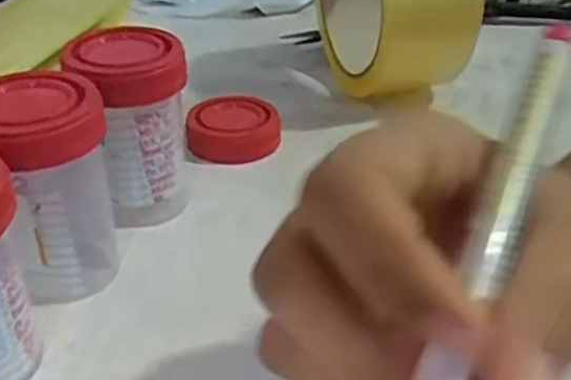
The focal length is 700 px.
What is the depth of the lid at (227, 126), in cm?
32.7
